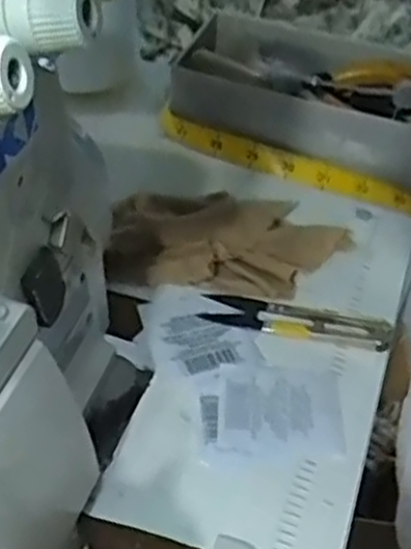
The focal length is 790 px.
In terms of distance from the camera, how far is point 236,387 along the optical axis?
15.29 inches

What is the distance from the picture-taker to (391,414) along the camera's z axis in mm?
989

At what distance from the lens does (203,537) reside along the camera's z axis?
32.7 cm

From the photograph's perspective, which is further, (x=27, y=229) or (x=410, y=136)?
(x=410, y=136)

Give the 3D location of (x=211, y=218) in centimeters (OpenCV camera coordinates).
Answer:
(0.3, -3.1, 45.2)

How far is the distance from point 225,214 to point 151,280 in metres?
0.06

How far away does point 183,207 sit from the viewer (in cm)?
48.2

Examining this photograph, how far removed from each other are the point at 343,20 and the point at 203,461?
2.08 meters

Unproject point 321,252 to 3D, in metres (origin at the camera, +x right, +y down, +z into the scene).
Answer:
(0.068, -0.013, 0.465)

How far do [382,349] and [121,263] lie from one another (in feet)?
0.49

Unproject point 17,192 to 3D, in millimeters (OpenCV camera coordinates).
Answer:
(-67, -29, 287)

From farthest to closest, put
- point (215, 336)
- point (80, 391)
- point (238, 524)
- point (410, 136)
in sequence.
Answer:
point (410, 136)
point (215, 336)
point (80, 391)
point (238, 524)

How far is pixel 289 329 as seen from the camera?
422mm

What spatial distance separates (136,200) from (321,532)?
9.26 inches

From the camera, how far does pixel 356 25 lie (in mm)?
2295

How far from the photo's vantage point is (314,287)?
45.1cm

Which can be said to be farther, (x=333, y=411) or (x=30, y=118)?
(x=333, y=411)

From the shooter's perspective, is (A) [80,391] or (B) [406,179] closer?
(A) [80,391]

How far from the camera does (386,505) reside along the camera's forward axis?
89.9 cm

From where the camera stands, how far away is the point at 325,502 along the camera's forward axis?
13.54 inches

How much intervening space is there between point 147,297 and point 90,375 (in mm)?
72

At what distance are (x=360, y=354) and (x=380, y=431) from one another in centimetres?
56.7

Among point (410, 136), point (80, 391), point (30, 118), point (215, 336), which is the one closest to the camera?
point (30, 118)
